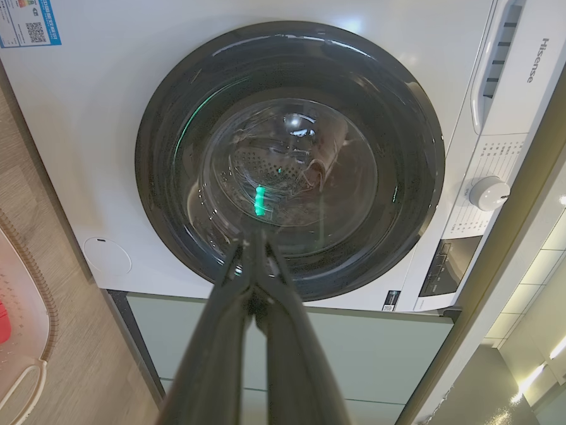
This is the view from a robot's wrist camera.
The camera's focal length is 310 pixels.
d(the white control dial at column 487, row 193, pixel column 301, row 172) (mm) = 304
pixel column 314, row 68 distance to camera (mm) = 393
nearer to lens (the white control dial at column 487, row 193 / pixel column 553, row 248) = white control dial at column 487, row 193
